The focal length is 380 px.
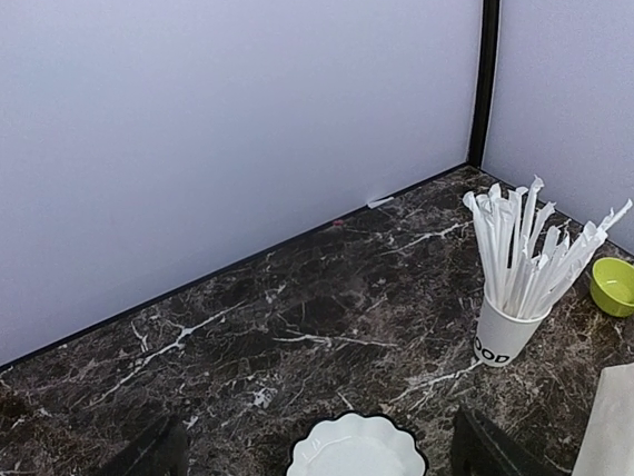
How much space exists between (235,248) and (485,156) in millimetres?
689

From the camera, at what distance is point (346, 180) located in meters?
0.729

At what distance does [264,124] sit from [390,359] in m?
0.393

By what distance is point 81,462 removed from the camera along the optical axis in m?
0.355

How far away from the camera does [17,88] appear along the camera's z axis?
34.1 cm

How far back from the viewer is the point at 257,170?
0.607 metres

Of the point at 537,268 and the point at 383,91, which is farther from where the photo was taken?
the point at 383,91

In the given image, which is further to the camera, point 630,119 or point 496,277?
point 630,119

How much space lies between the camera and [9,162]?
37.5cm

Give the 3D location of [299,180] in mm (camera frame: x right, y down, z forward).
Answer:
(-30, -100, 666)

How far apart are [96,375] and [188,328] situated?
159mm

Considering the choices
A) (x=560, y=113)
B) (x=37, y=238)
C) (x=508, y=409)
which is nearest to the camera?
(x=508, y=409)

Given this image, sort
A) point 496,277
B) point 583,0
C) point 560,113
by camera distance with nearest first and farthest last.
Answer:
point 496,277 → point 583,0 → point 560,113

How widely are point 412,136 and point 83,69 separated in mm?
632

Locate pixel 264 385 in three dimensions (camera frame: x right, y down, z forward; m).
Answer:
(-0.066, 0.187, 0.457)

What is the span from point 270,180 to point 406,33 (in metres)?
0.380

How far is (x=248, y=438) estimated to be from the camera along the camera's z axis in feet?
1.300

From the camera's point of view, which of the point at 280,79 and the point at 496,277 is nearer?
the point at 496,277

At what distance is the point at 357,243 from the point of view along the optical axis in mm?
675

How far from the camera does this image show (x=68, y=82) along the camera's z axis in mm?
379

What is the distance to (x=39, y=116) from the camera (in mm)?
375

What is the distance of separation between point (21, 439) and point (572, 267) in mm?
694

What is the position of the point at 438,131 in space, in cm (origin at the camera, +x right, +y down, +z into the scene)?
(27.9, -24.2, 82.1)
